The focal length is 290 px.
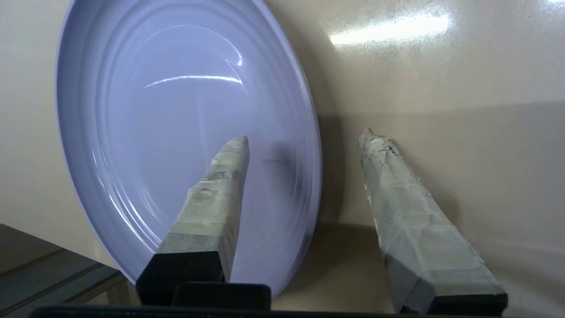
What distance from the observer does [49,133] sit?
0.895ft

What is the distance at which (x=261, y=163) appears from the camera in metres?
0.154

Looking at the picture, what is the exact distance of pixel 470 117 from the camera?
4.23 inches

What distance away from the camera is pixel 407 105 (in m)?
0.117

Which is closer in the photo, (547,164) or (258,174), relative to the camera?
(547,164)

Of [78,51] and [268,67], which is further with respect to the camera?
[78,51]

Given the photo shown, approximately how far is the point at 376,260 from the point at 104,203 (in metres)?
0.192

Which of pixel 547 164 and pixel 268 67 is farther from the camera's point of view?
pixel 268 67

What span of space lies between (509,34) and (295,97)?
0.264ft

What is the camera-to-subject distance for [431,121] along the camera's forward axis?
0.114m

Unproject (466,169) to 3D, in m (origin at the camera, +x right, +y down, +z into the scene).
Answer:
(0.072, 0.003, 0.112)

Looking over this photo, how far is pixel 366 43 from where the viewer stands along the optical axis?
12.0 centimetres

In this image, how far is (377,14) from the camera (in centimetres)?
11.6

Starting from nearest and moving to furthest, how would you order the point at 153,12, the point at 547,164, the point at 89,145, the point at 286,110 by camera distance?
1. the point at 547,164
2. the point at 286,110
3. the point at 153,12
4. the point at 89,145

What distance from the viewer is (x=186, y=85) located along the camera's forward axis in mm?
169

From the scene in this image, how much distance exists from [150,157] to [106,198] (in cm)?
5.3

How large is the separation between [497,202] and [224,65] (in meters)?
0.138

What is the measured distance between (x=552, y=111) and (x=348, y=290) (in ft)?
0.379

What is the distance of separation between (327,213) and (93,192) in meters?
0.177

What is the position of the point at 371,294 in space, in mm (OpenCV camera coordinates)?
(44, 68, 144)

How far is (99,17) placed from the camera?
0.602 ft

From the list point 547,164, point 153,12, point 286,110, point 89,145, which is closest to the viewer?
point 547,164

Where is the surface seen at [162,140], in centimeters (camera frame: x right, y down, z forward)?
(-8.0, -1.3, 18.6)
